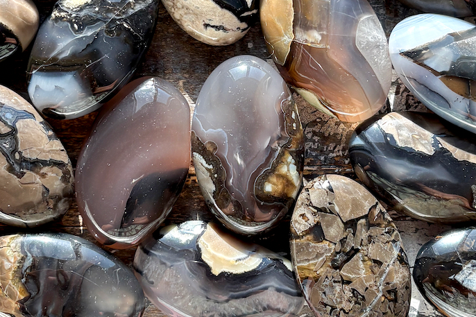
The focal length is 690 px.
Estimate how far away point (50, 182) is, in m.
0.20
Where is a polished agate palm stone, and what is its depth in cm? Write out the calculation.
Position in the image: (248, 146)
Edge pixels: (241, 55), (253, 232)
Apparent size = √((253 - 241)² + (232 - 55)²) = 177 px
Real size ≈ 5.1 cm
Depth = focal length · real size / apparent size = 690 · 5.1 / 177 = 19.9 cm
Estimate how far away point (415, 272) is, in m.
0.21
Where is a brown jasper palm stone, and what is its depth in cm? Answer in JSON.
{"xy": [350, 263], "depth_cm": 19.8}
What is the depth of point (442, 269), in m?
0.20
